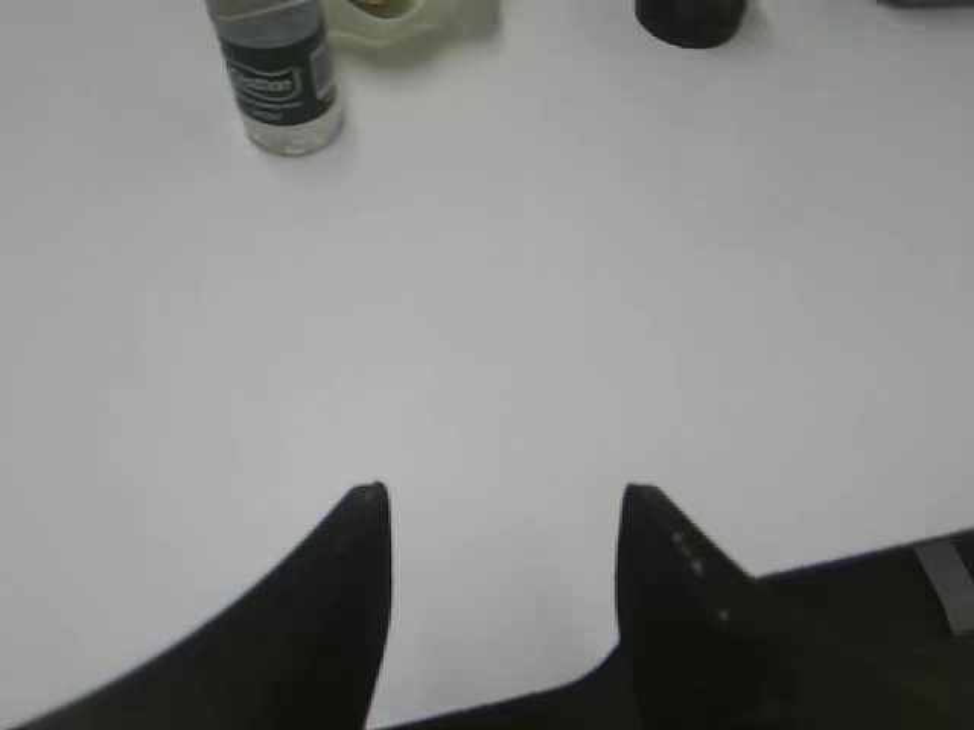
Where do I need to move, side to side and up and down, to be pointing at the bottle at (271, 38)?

left 4.7 inches, up 3.3 inches

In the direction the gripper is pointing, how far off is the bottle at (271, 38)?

approximately 12.5 inches

